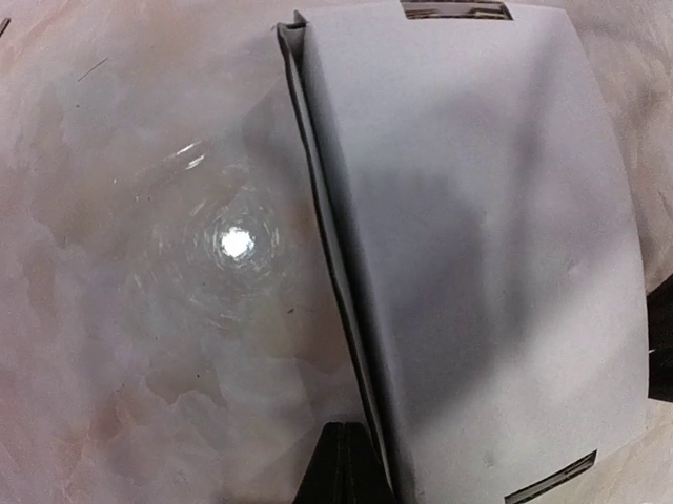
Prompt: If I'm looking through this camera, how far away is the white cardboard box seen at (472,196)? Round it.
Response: 7 cm

